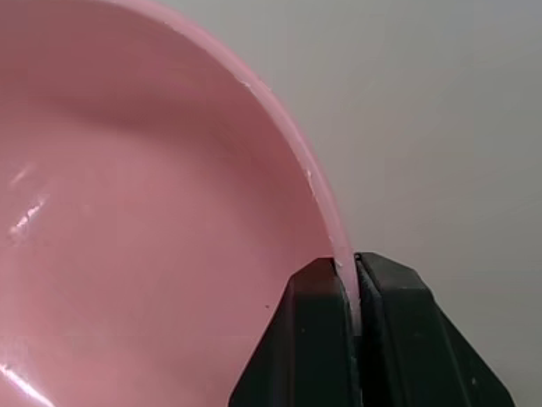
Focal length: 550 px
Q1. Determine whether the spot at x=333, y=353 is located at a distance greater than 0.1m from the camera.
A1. no

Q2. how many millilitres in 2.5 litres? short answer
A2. 2500 mL

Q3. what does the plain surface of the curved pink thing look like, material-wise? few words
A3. glossy plastic or glazed ceramic

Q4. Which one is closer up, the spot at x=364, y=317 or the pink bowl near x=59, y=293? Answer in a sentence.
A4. The nearer to the camera, of the spot at x=364, y=317 and the pink bowl near x=59, y=293, is the spot at x=364, y=317.

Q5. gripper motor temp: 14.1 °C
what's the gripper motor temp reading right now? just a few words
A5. 14.1 °C

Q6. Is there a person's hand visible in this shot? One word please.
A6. No

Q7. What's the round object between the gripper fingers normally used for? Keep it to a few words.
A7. holding food

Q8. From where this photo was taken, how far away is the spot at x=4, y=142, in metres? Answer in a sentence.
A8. In this image, the depth of the spot at x=4, y=142 is roughly 0.133m.

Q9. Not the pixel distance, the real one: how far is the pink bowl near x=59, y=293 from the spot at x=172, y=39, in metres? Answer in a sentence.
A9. The distance of the pink bowl near x=59, y=293 from the spot at x=172, y=39 is about 0.076m.

